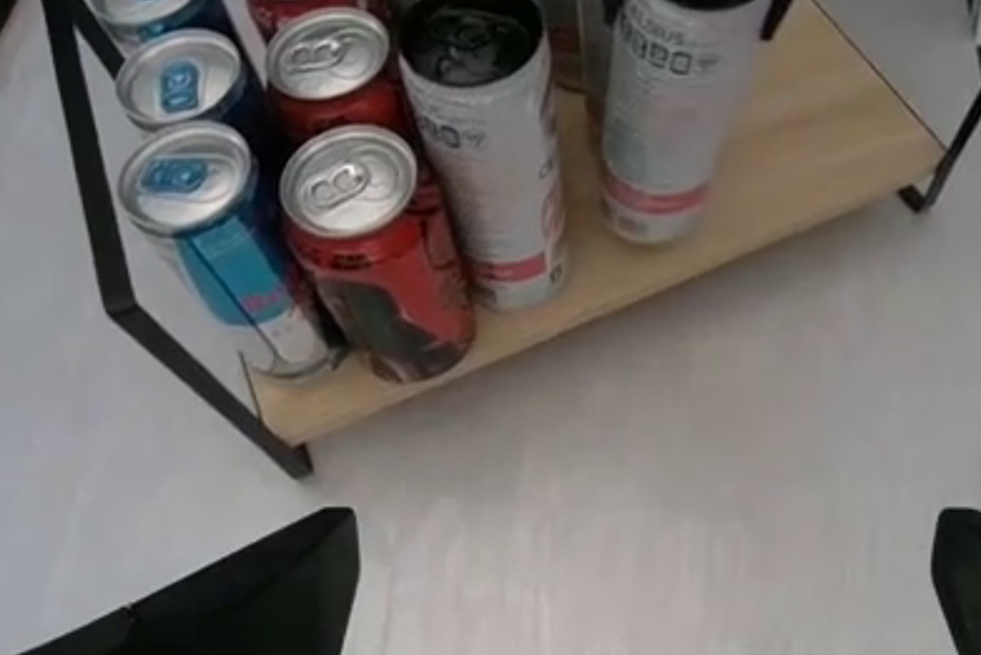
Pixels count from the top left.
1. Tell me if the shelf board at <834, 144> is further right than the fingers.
Yes
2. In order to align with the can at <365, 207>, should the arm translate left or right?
Left
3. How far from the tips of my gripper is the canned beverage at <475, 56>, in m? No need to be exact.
~0.24 m
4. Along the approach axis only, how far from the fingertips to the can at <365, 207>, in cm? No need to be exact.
~22 cm
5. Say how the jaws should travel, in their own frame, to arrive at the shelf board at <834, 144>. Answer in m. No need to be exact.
0.14 m to the right, 0.03 m up, 0.39 m forward
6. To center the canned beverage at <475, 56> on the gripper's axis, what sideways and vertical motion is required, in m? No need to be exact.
0.04 m to the left, 0.07 m up
